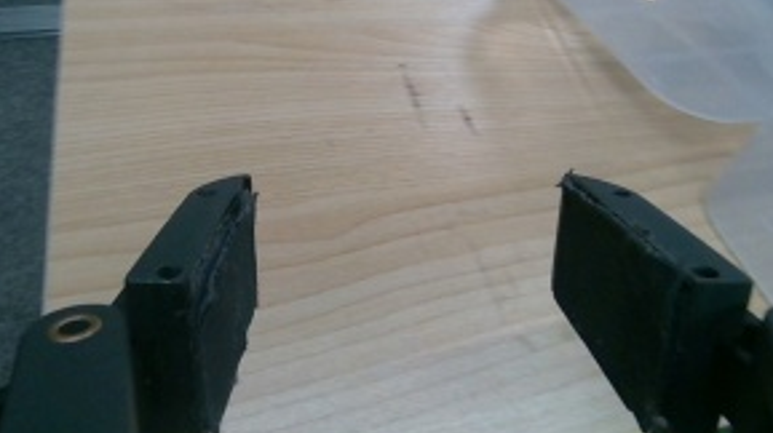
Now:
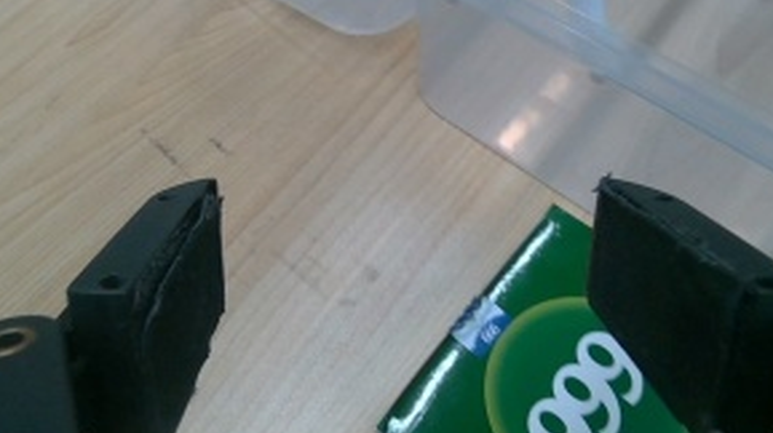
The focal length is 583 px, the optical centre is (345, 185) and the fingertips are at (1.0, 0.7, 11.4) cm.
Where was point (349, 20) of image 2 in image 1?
[672, 92]
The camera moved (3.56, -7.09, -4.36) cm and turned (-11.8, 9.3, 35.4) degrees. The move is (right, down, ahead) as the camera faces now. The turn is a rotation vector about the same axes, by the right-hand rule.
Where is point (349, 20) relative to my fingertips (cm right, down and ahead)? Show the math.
Same point in image 1: (672, 92)
Lens distortion: small
Corrected for the turn = (672, 92) rotated by (11.8, -9.3, -35.4) degrees = (435, -172)
Shift in y = -172 - 20 = -192 px
Pixels from centre = -172 - 185 = -357 px
Depth = (focal length * move down - pixels from centre * move ahead) / shift = (583 * (-7.09) - (-357) * (-4.36)) / (-192) = (-4133.47 - 1556.52) / (-192) = -5689.99 / (-192) = 29.6 cm
Right of the camera = (x - centre x) * depth / focal length = (349 - 345) * 29.6 / 583 = 0.2 cm
Down from the camera = (y - centre y) * depth / focal length = (20 - 185) * 29.6 / 583 = -8.4 cm
Offset = (right, down, depth) - fingertips = (0.2, -8.4, 29.6) - (1.0, 0.7, 11.4) = (-0.8, -9.1, 18.2) cm
Between the fingers? no
